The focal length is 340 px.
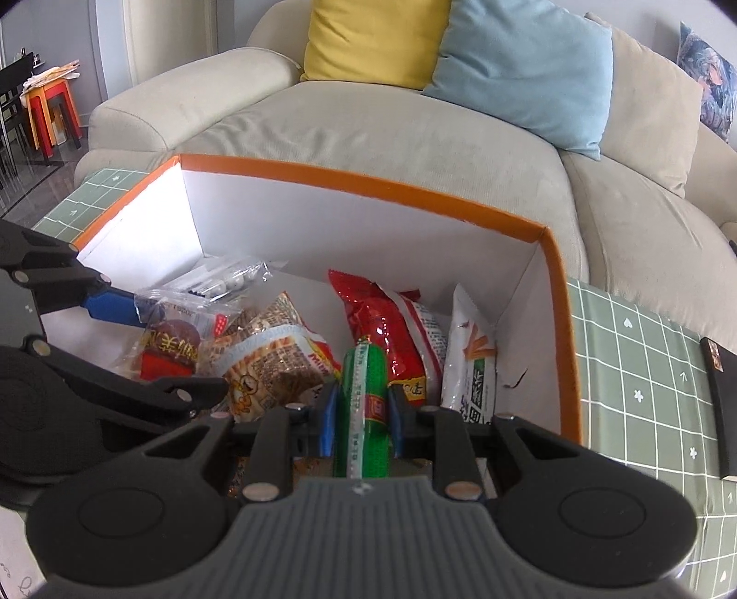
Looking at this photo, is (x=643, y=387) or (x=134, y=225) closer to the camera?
(x=134, y=225)

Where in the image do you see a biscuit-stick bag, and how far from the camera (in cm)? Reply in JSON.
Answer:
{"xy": [272, 360], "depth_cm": 16.9}

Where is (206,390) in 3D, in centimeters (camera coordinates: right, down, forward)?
(-7.0, 3.5, 14.0)

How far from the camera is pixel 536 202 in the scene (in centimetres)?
44.4

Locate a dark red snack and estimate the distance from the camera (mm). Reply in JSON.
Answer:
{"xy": [168, 348], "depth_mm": 152}

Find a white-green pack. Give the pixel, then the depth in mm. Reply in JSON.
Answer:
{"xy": [470, 369], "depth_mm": 212}

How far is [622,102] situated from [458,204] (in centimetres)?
80.2

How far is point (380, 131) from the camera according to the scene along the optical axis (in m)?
0.519

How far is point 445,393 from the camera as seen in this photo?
19.7 cm

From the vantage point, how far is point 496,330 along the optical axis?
10.81 inches

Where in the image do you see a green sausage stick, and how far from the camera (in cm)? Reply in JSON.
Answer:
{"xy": [362, 406], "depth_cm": 12.4}

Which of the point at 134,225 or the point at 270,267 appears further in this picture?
the point at 270,267

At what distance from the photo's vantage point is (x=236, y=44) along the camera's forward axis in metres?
1.035

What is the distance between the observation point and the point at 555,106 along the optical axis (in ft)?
1.884

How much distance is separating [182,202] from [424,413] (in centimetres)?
26.8

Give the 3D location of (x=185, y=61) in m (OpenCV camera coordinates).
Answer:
(-1.304, -1.815, 1.774)

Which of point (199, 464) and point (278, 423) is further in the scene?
point (278, 423)

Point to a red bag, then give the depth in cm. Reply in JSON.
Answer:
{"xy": [387, 327], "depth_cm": 21.9}

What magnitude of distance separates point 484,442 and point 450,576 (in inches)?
2.10

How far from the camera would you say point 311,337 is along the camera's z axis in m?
0.197

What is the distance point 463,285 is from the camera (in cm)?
25.9

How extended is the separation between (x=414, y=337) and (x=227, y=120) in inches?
23.41

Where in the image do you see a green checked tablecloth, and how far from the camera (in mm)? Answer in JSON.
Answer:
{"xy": [645, 369], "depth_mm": 271}
